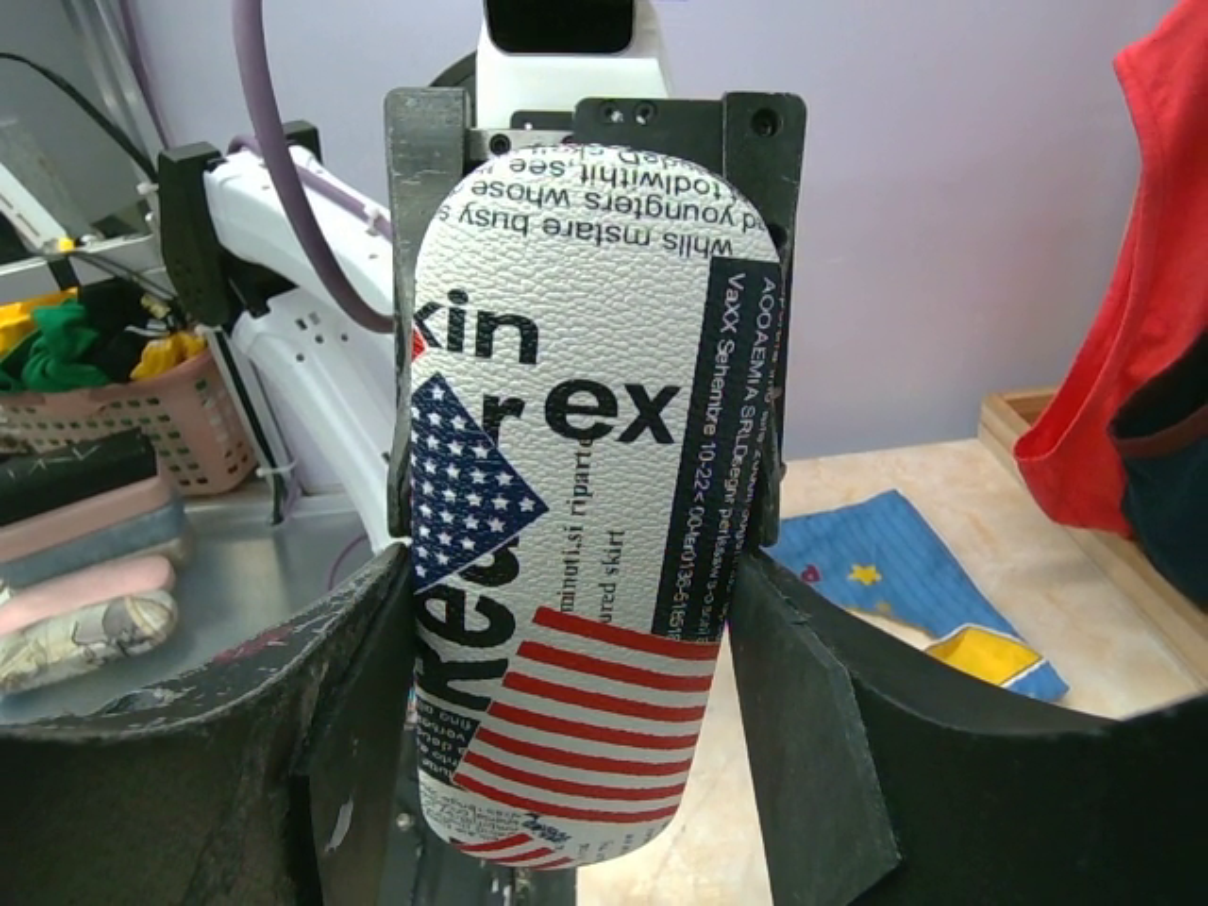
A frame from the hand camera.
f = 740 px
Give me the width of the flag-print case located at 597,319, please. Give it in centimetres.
Approximately 5.8 centimetres.
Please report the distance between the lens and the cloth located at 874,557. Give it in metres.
Approximately 0.644 metres.
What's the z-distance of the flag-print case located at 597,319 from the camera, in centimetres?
Approximately 11.5 centimetres.
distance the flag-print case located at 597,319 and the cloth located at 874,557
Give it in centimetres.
Approximately 59.0 centimetres.
